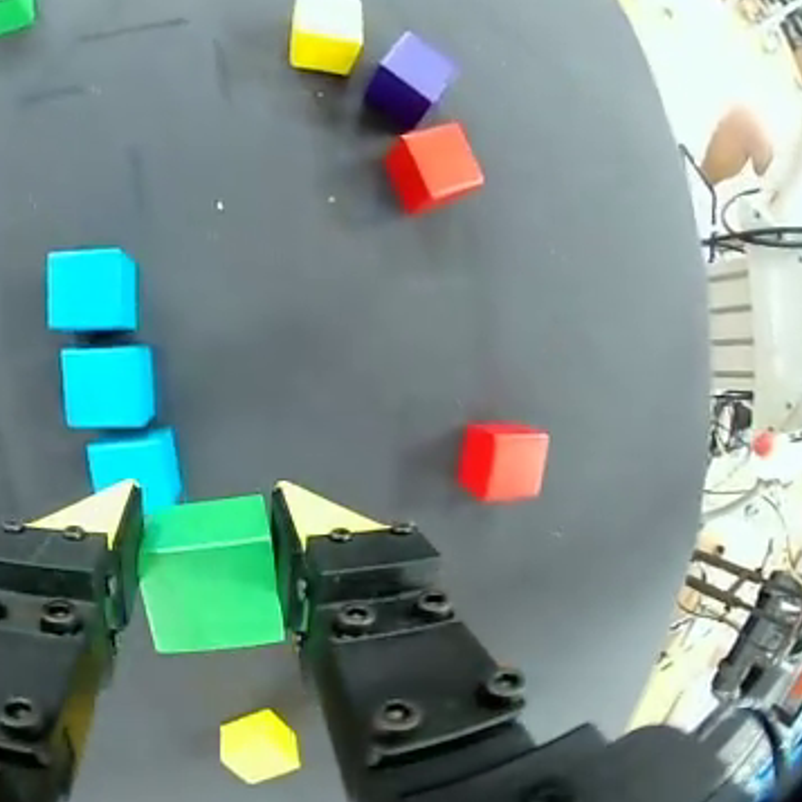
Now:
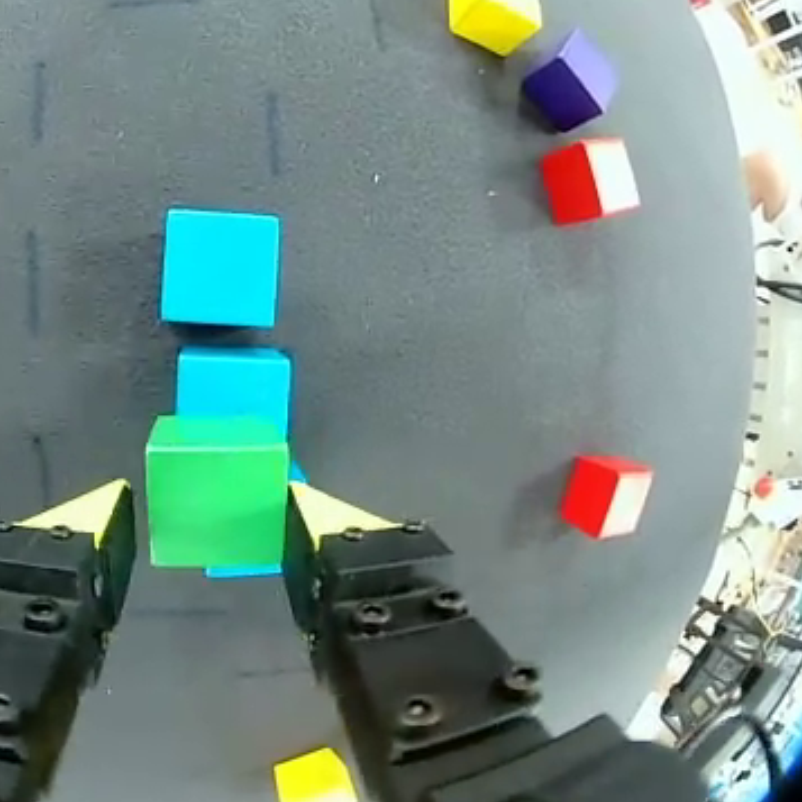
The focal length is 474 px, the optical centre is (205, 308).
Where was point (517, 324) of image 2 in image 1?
[373, 306]
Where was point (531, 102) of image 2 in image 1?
[373, 110]
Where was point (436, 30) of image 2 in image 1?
[279, 67]
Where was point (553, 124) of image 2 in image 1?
[400, 125]
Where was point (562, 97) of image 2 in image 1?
[395, 100]
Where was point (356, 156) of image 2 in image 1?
[206, 191]
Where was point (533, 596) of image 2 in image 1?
[452, 559]
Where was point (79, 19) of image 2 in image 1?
[0, 117]
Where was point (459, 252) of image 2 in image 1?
[304, 253]
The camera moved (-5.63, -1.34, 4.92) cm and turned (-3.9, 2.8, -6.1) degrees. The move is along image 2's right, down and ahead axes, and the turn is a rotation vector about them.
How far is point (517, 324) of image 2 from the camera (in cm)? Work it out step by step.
In image 1: (373, 306)
Lens distortion: too large to triangulate
Depth: about 15.5 cm
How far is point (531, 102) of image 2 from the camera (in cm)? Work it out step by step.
In image 1: (373, 110)
Lens distortion: too large to triangulate
Depth: about 15.6 cm
